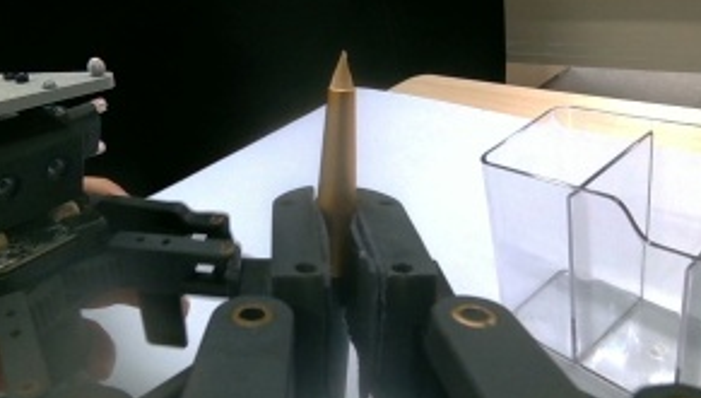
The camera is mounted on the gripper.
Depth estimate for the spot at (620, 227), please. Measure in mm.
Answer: 198
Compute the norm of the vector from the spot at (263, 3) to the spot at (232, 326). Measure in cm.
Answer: 143.1
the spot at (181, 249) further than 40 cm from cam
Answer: no
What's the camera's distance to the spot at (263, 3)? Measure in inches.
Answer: 54.2
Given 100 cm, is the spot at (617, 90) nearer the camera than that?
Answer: no
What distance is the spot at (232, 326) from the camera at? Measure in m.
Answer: 0.067
